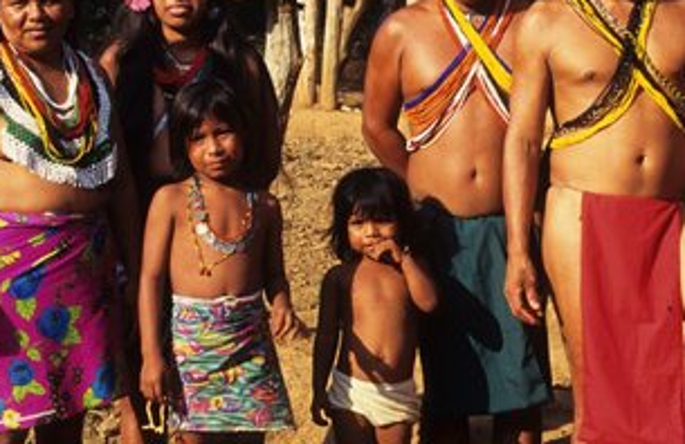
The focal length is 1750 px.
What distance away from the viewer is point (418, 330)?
4846 mm

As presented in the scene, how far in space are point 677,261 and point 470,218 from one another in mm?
599

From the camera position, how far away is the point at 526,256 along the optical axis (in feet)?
14.9

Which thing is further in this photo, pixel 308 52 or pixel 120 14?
pixel 308 52

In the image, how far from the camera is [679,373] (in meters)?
4.46

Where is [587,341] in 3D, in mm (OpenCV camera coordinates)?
(632, 310, 4494)

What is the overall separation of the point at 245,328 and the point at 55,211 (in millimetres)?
570

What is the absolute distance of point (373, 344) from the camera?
4.68 m

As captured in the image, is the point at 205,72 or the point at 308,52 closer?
the point at 205,72

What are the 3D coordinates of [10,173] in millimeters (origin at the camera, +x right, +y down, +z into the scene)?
(-838, -122, 4454)

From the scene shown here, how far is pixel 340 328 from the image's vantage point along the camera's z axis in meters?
4.73

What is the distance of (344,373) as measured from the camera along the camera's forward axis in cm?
473

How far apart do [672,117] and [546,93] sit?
0.33 metres

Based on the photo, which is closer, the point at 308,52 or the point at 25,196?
the point at 25,196

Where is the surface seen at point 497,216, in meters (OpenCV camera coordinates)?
(0.42, -0.02, 4.77)

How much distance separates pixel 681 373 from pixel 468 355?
0.61m

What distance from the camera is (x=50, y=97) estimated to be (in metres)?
4.47

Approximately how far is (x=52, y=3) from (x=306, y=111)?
29.4 feet

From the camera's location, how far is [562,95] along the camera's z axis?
4.49 m

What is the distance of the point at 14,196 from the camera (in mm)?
4459

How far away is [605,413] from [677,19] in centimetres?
104
